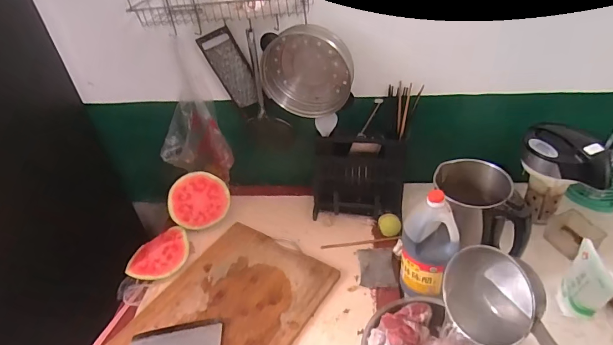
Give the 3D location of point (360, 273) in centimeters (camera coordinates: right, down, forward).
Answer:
(13.6, 25.4, 98.9)

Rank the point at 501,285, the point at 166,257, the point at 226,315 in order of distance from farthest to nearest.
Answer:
1. the point at 166,257
2. the point at 226,315
3. the point at 501,285

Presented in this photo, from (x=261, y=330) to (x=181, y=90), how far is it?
689 millimetres

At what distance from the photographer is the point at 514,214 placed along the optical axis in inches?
30.54

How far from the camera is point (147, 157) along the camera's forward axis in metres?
1.32

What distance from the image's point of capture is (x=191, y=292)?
3.285ft

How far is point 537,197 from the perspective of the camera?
3.277ft

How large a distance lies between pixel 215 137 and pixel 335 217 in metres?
0.43

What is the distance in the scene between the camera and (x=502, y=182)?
2.826ft

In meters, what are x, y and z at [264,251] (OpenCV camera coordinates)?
(-0.115, 0.217, 1.082)

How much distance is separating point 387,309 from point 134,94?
90.1cm

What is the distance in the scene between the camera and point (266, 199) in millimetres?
1253

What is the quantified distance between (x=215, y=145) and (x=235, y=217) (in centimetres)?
22.7

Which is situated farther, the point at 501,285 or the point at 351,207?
the point at 351,207

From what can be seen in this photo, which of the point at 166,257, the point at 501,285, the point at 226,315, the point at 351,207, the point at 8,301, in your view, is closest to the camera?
the point at 501,285

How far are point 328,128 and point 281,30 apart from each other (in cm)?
29.5

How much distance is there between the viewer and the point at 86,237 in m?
1.50

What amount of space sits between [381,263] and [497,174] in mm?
352

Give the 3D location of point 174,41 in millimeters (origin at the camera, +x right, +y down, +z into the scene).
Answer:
(-337, -334, 1007)

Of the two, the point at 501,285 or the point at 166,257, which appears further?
the point at 166,257

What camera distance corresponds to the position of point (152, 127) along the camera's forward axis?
4.062 feet

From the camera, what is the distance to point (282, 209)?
4.008 feet

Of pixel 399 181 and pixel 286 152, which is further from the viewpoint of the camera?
pixel 286 152
